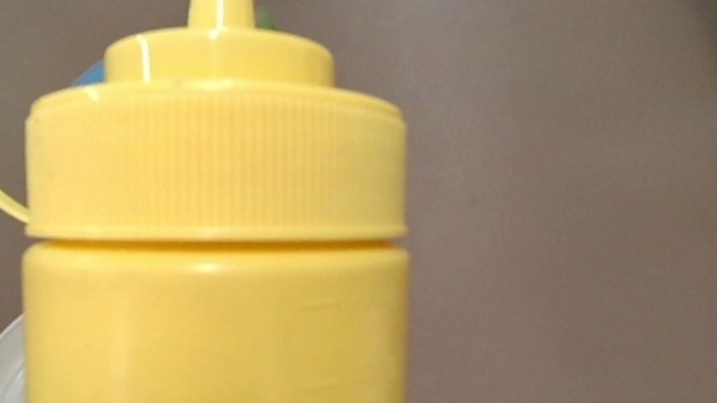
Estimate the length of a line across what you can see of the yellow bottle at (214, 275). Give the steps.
Actual span ≈ 5.4 cm
Opposite edges: (24, 280), (405, 271)
Apparent span = sqrt((405 - 24)^2 + (280 - 271)^2) = 381 px
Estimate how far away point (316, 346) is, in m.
0.081
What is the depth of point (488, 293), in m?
0.406
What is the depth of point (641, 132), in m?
0.470
